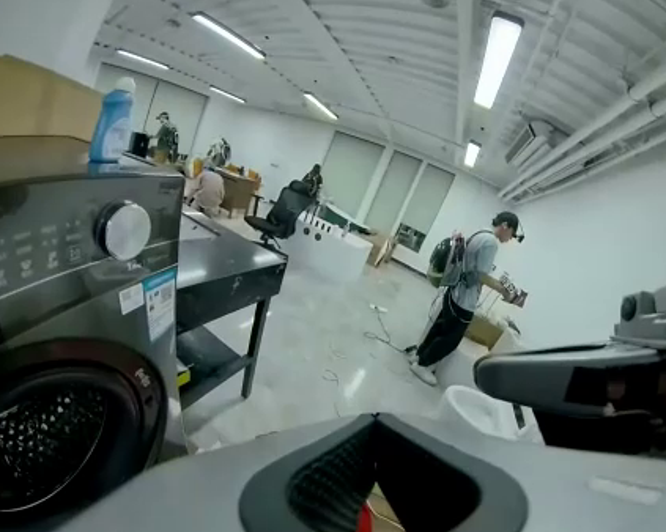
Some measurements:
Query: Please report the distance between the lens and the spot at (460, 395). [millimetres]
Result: 1177 mm or so.
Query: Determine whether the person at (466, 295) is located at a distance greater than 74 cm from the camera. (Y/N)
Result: Y
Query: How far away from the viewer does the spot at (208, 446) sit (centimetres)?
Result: I'd estimate 87.4 cm.
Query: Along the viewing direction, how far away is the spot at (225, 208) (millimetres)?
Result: That's 4183 mm.
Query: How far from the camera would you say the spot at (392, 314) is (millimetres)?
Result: 2924 mm or so.
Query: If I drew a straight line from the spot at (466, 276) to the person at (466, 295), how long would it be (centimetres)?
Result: About 14.9 cm.
